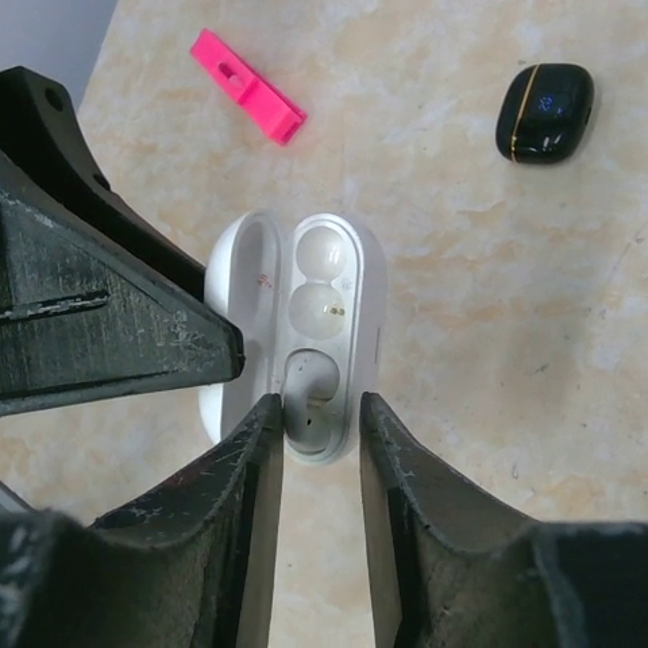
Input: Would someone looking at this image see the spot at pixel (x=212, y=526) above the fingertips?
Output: No.
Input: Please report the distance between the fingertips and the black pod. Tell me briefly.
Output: 22.3 cm.
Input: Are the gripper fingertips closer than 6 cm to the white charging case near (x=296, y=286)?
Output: Yes.
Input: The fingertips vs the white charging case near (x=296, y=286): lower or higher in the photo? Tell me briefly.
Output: The fingertips are lower in the photo.
